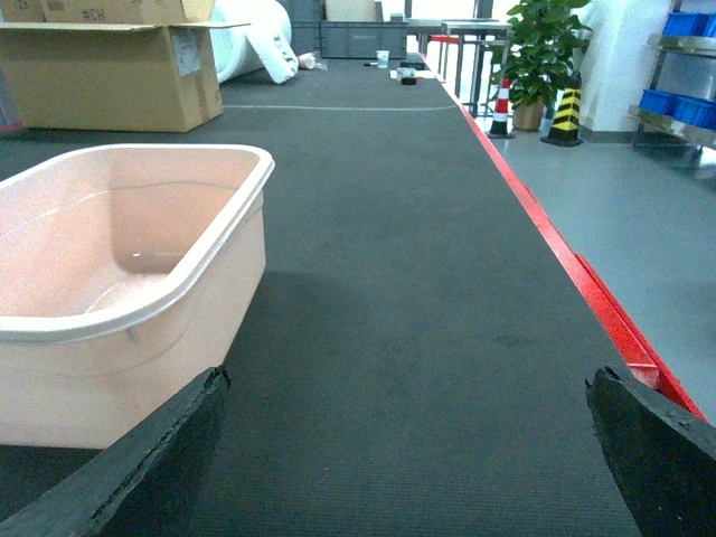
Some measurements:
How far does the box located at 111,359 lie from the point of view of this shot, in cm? 25.8 cm.
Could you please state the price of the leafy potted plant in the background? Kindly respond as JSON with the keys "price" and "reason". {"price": null, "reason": "The price of the plant cannot be determined from the photo."}
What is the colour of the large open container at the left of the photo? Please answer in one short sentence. The container is pale beige-pink with a whitish rim.
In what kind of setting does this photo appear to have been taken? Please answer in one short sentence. The photo appears to have been taken indoors, in a workspace such as a workshop or warehouse.
